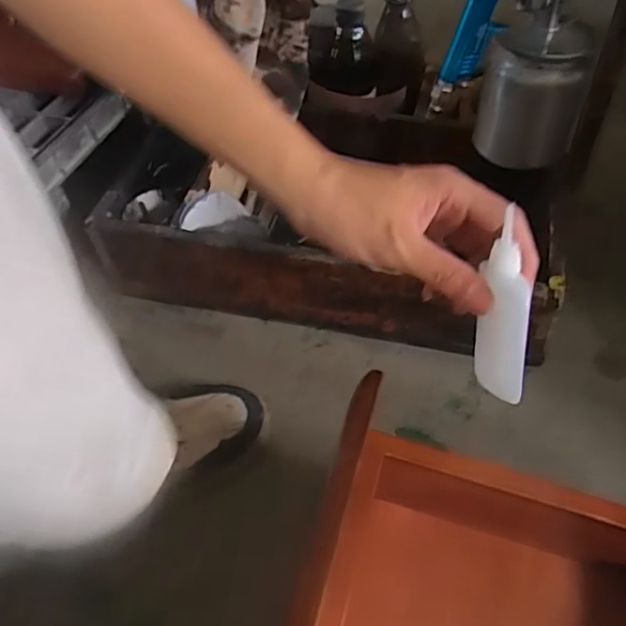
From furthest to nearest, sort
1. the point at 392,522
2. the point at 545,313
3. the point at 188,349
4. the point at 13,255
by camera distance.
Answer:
the point at 188,349 > the point at 545,313 > the point at 392,522 > the point at 13,255

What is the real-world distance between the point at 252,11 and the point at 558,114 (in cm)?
29.7

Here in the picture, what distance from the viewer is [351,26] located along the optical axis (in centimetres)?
64.7

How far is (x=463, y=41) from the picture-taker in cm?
47.4

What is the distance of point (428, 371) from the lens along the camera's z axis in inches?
24.55

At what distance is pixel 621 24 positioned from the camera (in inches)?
18.75

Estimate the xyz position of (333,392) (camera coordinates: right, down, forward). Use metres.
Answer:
(0.023, 0.078, 0.627)

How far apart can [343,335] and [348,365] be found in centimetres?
3.7

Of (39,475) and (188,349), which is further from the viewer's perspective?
(188,349)

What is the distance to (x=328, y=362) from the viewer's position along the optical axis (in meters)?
0.65

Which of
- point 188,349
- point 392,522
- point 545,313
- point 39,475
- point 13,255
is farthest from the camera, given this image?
point 188,349

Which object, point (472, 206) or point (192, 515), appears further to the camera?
point (192, 515)

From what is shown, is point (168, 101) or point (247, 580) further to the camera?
point (247, 580)

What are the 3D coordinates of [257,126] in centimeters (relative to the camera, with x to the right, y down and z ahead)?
(-3.0, -10.4, 33.1)

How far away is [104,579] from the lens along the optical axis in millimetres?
533

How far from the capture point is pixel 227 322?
0.69 meters

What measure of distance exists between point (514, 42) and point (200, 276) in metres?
0.38

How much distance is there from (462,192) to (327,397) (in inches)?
13.31

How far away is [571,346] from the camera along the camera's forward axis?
2.037ft

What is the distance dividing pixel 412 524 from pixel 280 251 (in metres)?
0.26

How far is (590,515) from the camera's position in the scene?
0.41 metres

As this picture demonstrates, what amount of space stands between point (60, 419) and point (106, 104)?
19.48 inches

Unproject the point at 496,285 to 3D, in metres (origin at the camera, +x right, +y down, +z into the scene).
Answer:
(0.100, -0.016, 0.322)
